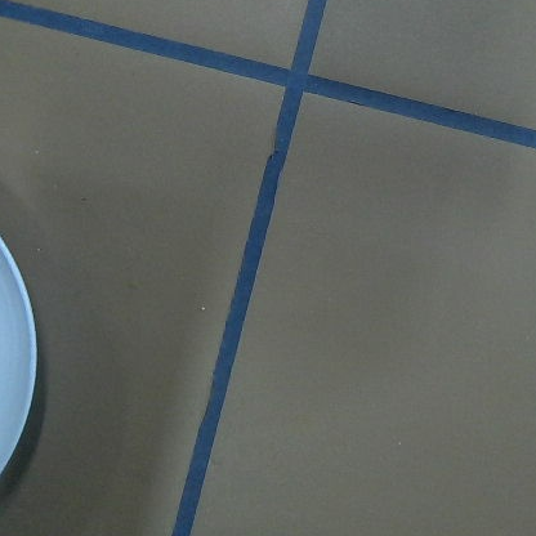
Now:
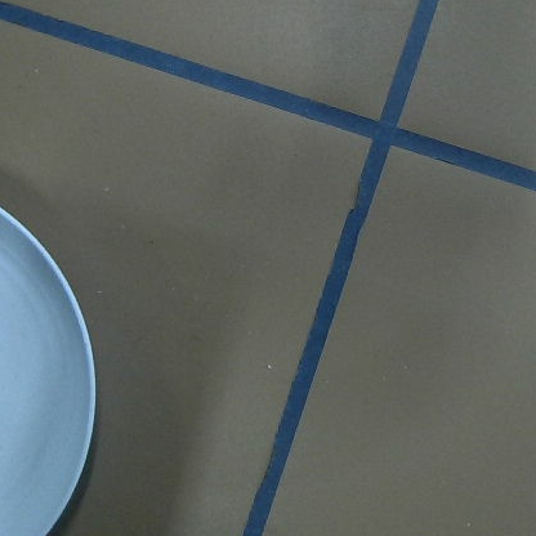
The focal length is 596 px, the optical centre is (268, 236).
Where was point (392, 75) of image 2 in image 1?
[300, 24]
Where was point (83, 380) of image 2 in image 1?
[25, 331]
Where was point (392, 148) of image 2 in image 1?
[305, 94]
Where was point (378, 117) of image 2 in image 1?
[289, 66]
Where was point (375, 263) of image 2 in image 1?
[296, 204]
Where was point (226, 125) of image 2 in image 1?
[145, 83]
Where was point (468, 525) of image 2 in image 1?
[400, 444]
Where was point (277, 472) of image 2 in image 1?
[217, 407]
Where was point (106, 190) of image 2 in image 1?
[36, 152]
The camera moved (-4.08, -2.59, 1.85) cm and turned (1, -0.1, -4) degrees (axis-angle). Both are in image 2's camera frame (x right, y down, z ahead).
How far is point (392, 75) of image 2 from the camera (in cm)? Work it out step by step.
Same point in image 1: (300, 24)
Lens distortion: small
Corrected for the turn = (300, 24) rotated by (-1, 0.1, 4) degrees = (315, 38)
Shift in x = 315 - 392 = -77 px
Pixels from centre = 315 - 268 = 47 px
Depth = (focal length * move right - pixels from centre * move ahead) / shift = (596 * (-4.08) - 47 * 1.85) / (-77) = (-2431.68 - 86.95) / (-77) = -2518.63 / (-77) = 32.7 cm
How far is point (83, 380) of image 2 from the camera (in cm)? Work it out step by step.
Same point in image 1: (25, 331)
Lens distortion: small
Corrected for the turn = (25, 331) rotated by (-1, 0.1, 4) degrees = (19, 324)
Shift in x = 19 - 83 = -64 px
Pixels from centre = 19 - 268 = -249 px
Depth = (focal length * move right - pixels from centre * move ahead) / shift = (596 * (-4.08) - (-249) * 1.85) / (-64) = (-2431.68 - (-460.65)) / (-64) = -1971.03 / (-64) = 30.8 cm
